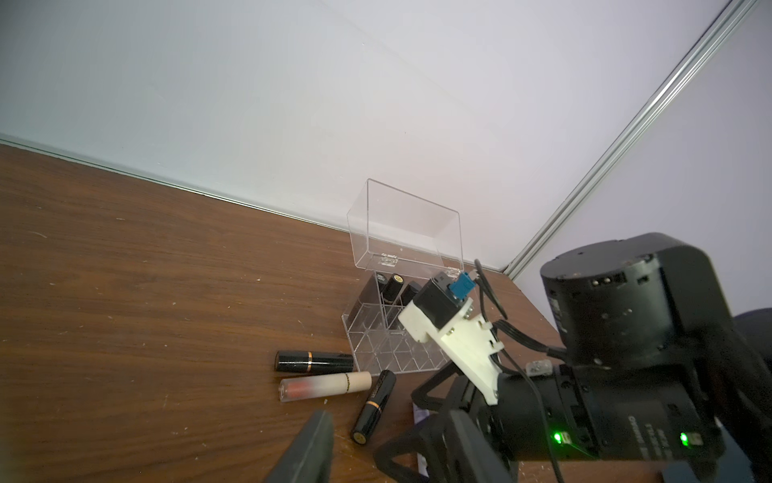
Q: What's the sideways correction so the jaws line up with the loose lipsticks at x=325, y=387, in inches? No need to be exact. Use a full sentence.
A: To line the gripper up with the loose lipsticks at x=325, y=387, it needs to move 2 in to the left.
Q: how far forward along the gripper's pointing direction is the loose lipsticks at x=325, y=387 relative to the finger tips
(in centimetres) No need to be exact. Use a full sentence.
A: The loose lipsticks at x=325, y=387 lies ahead of the gripper tips, along the gripper axis, by 12 cm.
